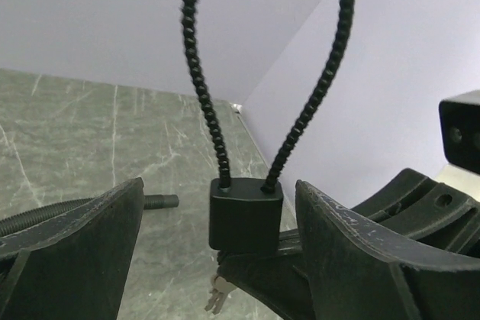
With left and right reversed by mistake, which of the black hose at (13, 224) or the toothed silvery key at (222, 286) would be picked as 'the one on the right'? Format: JSON
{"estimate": "the black hose"}
If the arm drove the camera straight at either of the black hose at (13, 224) or the toothed silvery key at (222, 286) at the same speed, which would leave less time to stop before impact? Format: JSON
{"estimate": "the toothed silvery key"}
Lowering the maximum range of a depth filter until one of the toothed silvery key at (222, 286) or the black hose at (13, 224) is dropped, which goes first? Format: JSON
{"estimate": "the black hose"}
